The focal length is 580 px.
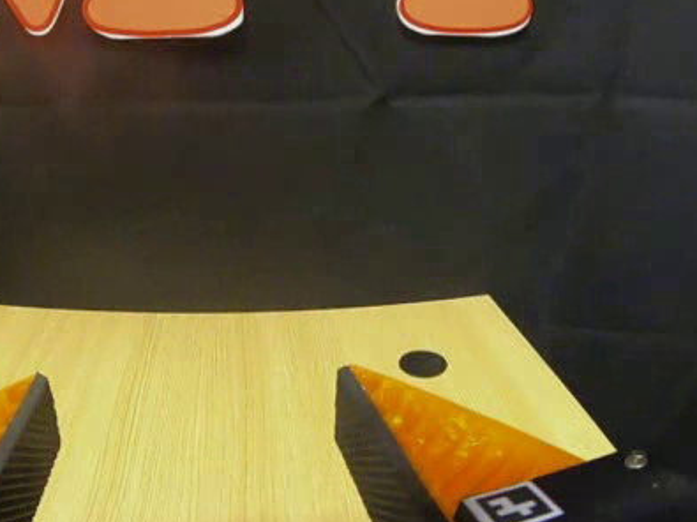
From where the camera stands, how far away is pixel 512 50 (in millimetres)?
563

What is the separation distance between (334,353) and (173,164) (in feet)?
0.989

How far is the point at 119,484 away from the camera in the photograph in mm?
425

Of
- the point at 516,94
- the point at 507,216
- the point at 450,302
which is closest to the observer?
the point at 516,94

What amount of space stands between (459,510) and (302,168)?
52.0 cm

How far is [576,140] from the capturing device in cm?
65.4

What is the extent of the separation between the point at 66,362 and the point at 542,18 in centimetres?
67.2

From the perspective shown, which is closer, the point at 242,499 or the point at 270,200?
the point at 242,499

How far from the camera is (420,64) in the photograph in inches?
21.46

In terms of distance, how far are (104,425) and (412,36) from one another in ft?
1.721

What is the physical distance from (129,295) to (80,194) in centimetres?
16.2

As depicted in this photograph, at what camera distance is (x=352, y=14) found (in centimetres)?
49.6

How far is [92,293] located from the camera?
2.059 feet

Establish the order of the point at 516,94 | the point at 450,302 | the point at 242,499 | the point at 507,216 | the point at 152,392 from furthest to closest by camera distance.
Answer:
1. the point at 450,302
2. the point at 507,216
3. the point at 516,94
4. the point at 152,392
5. the point at 242,499

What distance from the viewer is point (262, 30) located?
48.3 centimetres

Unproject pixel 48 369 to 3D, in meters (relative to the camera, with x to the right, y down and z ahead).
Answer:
(-0.306, 0.147, 0.538)

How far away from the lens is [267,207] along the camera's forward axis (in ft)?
1.978

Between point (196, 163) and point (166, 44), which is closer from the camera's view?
point (166, 44)

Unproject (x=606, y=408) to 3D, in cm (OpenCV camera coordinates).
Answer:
(48.2, 32.1, 92.3)

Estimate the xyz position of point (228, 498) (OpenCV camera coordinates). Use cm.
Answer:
(-8.2, 23.3, 43.7)

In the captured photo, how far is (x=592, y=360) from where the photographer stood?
0.896m

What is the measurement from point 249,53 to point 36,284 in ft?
1.314

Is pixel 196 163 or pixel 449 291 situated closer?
pixel 196 163
